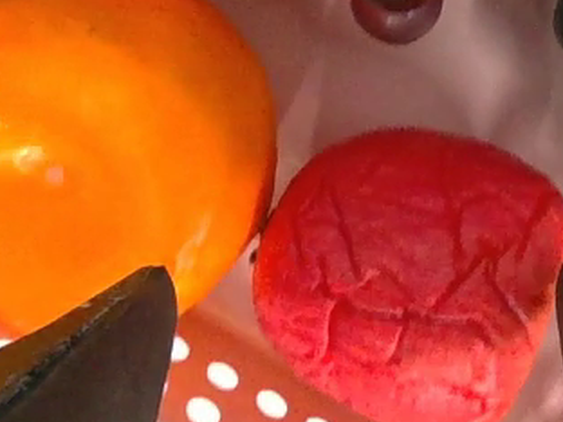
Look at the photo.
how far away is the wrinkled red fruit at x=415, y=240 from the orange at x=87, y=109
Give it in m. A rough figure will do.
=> The distance is about 0.06 meters.
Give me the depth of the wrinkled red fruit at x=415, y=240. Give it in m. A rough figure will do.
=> 0.15 meters, roughly.
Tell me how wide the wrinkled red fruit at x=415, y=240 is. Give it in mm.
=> That'd be about 60 millimeters.
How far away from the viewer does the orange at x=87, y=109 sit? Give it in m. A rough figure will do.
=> Close to 0.14 meters.
